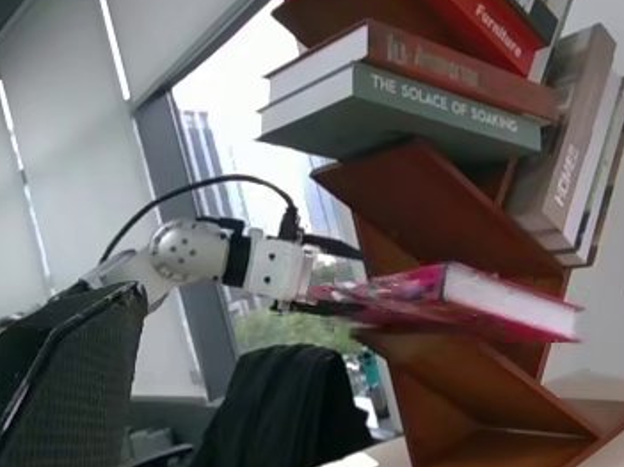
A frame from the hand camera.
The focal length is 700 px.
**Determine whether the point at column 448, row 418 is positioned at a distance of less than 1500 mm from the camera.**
yes

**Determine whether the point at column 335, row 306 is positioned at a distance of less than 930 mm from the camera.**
yes

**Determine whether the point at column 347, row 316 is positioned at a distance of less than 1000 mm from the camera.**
yes

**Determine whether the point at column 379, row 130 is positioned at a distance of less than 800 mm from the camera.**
yes

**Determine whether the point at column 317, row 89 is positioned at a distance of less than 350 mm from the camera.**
no

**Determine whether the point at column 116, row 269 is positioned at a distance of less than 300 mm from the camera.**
no

